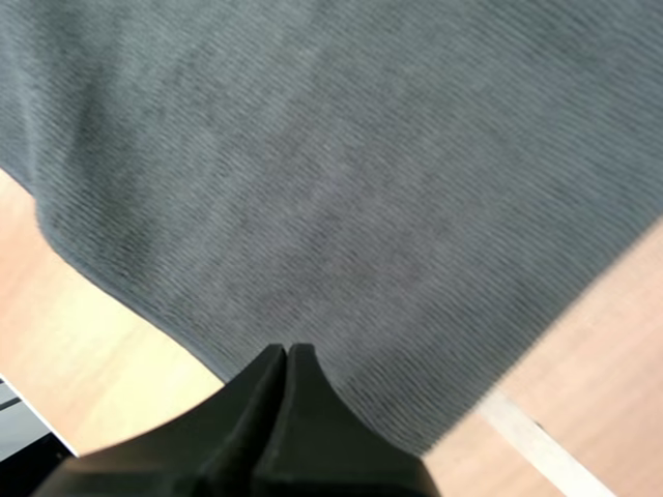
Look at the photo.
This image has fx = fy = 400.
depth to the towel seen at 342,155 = 14 cm.
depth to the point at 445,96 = 14 cm.
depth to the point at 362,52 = 14 cm.
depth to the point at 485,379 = 14 cm.
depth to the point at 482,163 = 14 cm.
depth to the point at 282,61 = 15 cm.
